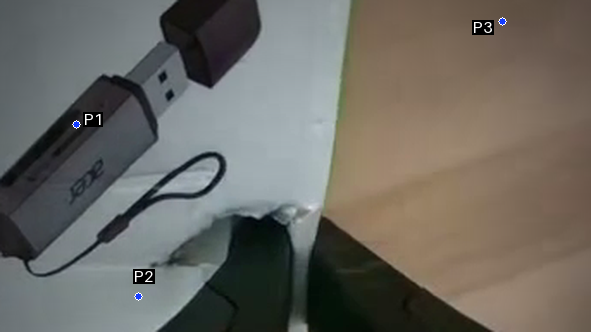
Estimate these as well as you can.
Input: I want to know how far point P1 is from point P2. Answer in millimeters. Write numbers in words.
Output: Thirty-two millimetres.
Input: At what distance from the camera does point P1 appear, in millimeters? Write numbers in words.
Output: Seventy-four millimetres.
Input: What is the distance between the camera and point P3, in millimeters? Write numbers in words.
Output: One hundred three millimetres.
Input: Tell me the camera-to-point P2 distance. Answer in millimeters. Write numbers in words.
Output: Ninety-one millimetres.
